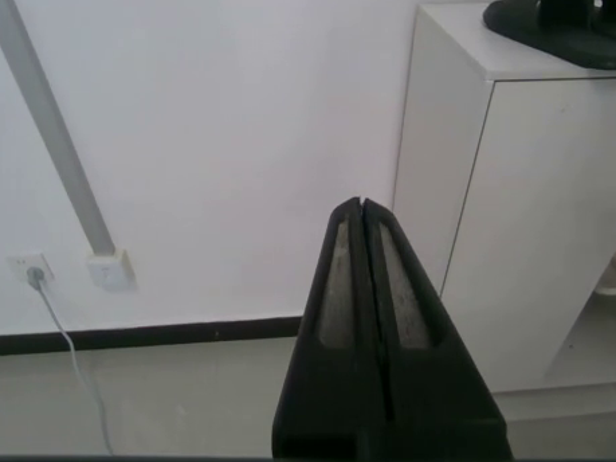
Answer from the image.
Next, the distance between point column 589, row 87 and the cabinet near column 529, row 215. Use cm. About 17.9 cm
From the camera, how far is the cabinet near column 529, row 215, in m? About 0.582 m
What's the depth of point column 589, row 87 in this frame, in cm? About 46.8 cm
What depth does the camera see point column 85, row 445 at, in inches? About 36.8 in
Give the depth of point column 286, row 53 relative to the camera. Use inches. About 28.4 in
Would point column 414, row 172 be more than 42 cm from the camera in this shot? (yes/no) Yes
